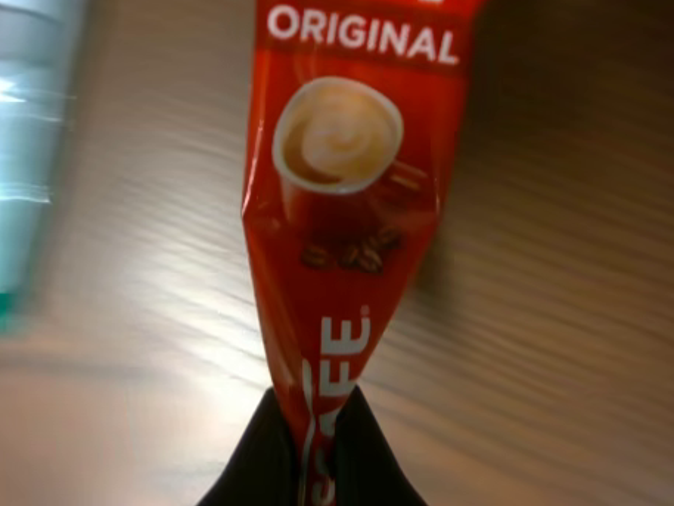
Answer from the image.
Distance, the spot at (x=219, y=77) to the spot at (x=217, y=455)?
A) 73 mm
B) 129 mm
C) 225 mm
D) 42 mm
Answer:
B) 129 mm
Can you estimate how far the spot at (x=183, y=481) is from the spot at (x=157, y=463)?
Answer:
12 mm
The spot at (x=25, y=205) to the spot at (x=673, y=58), how far?
A) 593 mm
B) 274 mm
C) 186 mm
D) 403 mm
Answer:
C) 186 mm
How far away from the viewer does the spot at (x=157, y=463) sit?
A) 56 mm
B) 98 mm
C) 172 mm
Answer:
C) 172 mm
